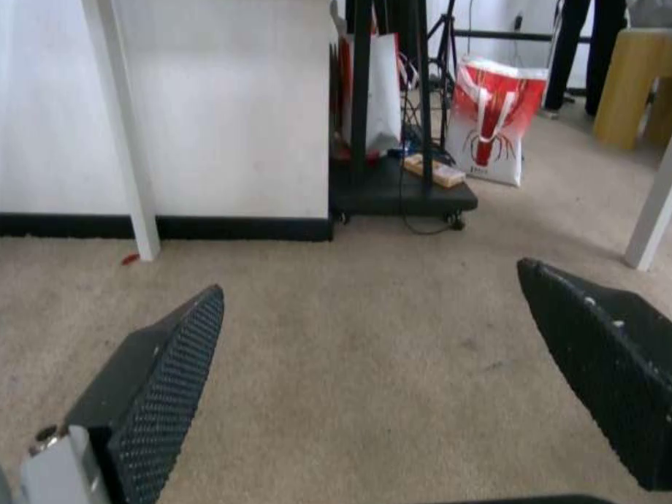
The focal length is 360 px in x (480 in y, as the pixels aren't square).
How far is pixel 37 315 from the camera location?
0.688 metres

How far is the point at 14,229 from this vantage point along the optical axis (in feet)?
2.931

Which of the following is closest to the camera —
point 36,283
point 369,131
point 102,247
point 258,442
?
point 258,442

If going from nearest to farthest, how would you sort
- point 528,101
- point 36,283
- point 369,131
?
1. point 36,283
2. point 369,131
3. point 528,101

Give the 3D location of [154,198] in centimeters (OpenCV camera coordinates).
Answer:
(-44.8, -9.9, 87.8)

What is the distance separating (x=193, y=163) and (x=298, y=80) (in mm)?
293

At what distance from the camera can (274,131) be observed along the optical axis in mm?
828

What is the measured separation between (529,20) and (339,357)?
2.930 m

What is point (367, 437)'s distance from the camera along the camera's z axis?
507 mm

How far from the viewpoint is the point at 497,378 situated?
0.602 meters

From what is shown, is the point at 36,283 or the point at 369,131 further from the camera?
the point at 369,131

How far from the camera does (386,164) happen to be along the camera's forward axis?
1.130m

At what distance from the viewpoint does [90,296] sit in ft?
2.419

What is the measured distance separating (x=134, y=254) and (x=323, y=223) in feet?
1.525

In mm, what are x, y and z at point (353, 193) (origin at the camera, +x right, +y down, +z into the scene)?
(52, -119, 974)

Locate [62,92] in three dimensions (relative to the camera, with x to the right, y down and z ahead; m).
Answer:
(-0.609, -0.267, 0.786)

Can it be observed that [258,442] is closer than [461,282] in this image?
Yes

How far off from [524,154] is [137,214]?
1.549 meters

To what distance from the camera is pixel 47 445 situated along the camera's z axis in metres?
0.061

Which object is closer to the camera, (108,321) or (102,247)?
(108,321)

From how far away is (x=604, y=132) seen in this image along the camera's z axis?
1.807 meters

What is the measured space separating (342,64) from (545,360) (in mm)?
796

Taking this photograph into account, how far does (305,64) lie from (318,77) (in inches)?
1.39
